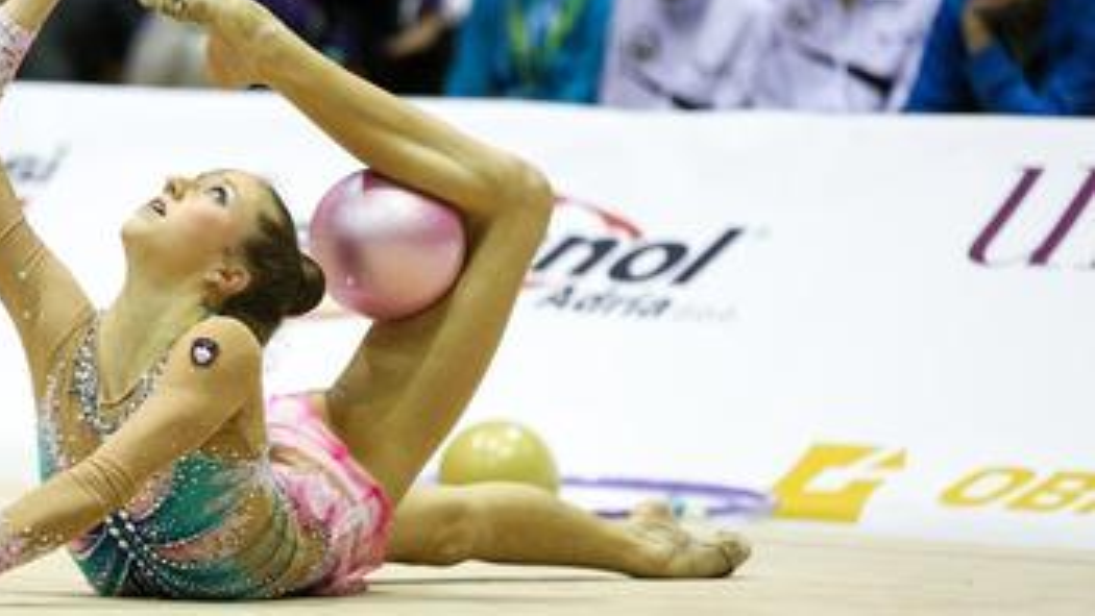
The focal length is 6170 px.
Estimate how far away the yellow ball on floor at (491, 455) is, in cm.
1338.3
